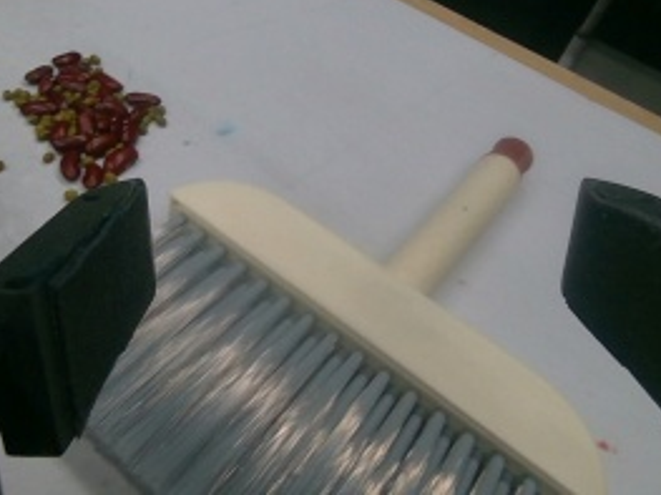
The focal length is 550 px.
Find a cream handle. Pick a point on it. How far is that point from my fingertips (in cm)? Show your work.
Where the fingertips would meet: pixel (359, 225), depth ≈ 11.2 cm
Cream handle: pixel (451, 224), depth ≈ 22.0 cm
Ahead = object depth - fingertip depth = 22.0 - 11.2 = 10.8 cm
Right of the fingertips ≈ 4.6 cm
Down from the fingertips ≈ 0.6 cm
Distance = sqrt(ahead^2 + right^2 + down^2) = sqrt(10.8^2 + 4.6^2 + 0.6^2) = 11.8 cm
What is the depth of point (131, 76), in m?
0.282
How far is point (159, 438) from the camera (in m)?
0.139
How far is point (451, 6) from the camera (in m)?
1.868
